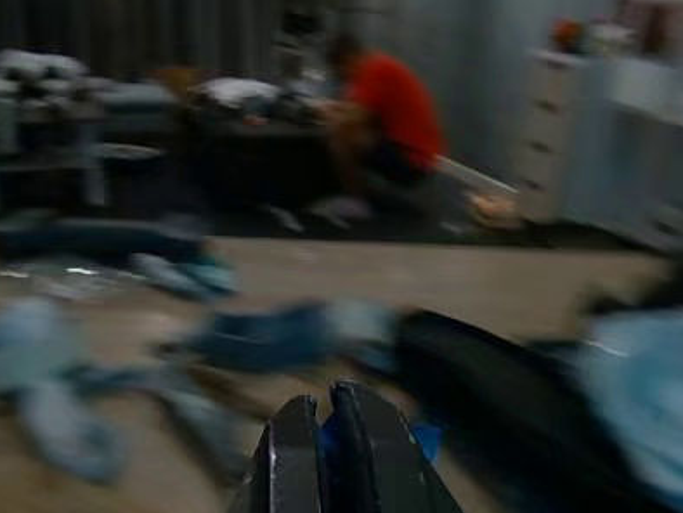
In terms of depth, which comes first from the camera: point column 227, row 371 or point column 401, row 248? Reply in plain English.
Out of point column 227, row 371 and point column 401, row 248, closest to the camera is point column 227, row 371.
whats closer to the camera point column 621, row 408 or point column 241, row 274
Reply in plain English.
Comparing how far point column 621, row 408 and point column 241, row 274 are from the camera, the nearer is point column 621, row 408.
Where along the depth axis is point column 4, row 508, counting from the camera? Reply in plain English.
The distance from the camera to point column 4, row 508 is 310 mm.
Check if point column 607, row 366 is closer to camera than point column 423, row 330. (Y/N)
Y
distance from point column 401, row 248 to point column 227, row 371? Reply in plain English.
Measured point to point, point column 401, row 248 and point column 227, row 371 are 310 mm apart.
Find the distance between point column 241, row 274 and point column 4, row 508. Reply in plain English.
The Euclidean distance from point column 241, row 274 to point column 4, row 508 measures 337 mm.
